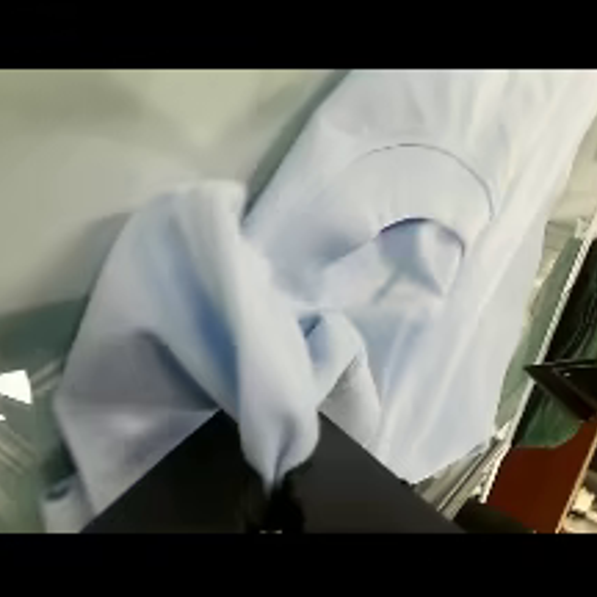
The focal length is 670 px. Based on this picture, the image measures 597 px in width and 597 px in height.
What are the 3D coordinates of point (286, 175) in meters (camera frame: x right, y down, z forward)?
(-0.004, -0.038, 0.205)

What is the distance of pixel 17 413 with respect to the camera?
0.155 m

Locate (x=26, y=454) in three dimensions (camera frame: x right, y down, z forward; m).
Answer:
(-0.068, 0.039, 0.162)

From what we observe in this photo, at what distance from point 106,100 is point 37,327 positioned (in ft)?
0.175

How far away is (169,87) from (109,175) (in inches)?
1.02

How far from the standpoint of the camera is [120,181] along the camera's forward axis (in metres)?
0.155

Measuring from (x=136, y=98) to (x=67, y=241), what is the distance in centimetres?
3.6

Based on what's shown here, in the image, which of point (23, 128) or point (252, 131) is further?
point (252, 131)

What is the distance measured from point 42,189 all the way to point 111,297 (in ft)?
0.091

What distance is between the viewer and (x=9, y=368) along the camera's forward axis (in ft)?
0.487

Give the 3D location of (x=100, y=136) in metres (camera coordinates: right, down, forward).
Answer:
(-0.044, -0.036, 0.146)

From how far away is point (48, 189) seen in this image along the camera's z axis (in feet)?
0.458

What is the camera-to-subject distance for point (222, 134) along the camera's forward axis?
179 mm

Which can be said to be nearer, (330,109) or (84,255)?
(84,255)

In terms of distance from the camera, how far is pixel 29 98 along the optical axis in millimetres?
128

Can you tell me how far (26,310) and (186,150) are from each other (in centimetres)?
5.7

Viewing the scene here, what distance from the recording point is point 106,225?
0.157m

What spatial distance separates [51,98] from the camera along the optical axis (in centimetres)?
13.2

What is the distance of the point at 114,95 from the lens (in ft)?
0.475

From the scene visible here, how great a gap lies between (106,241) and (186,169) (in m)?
0.029
